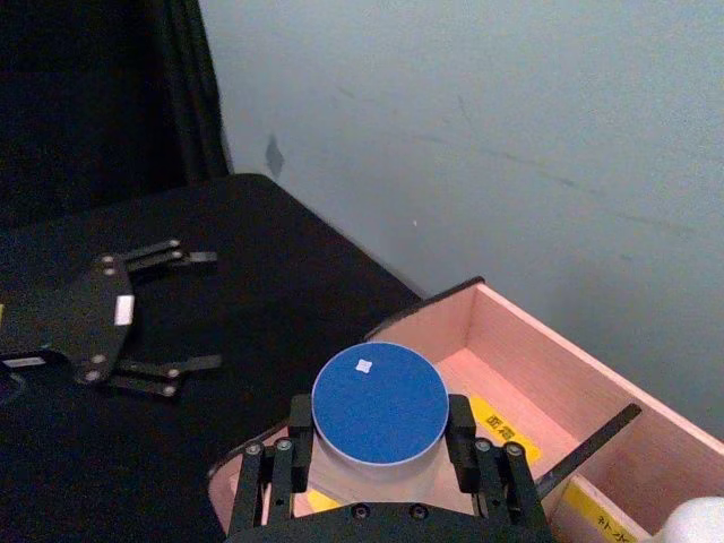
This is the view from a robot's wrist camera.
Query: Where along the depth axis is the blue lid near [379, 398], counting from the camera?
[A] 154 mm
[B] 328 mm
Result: [A]
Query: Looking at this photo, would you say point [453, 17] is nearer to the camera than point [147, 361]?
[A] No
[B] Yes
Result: [B]
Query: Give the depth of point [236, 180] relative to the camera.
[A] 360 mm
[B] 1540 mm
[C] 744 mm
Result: [C]
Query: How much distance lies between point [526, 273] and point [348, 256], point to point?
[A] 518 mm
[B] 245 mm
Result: [B]
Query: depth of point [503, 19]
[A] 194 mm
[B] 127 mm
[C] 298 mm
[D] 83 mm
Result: [C]
